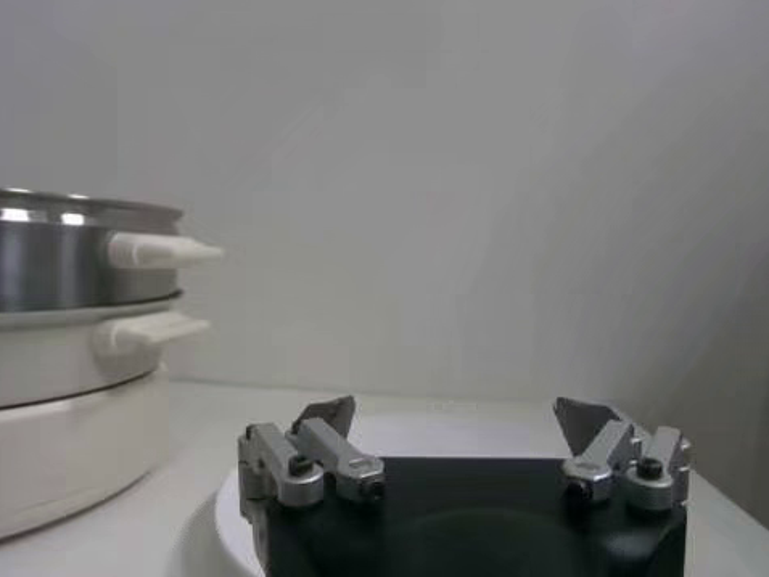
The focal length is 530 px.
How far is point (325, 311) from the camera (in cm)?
72.0
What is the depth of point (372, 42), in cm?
68.6
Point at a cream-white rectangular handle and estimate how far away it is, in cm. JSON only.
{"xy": [139, 251], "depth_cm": 35.7}
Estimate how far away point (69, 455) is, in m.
0.349
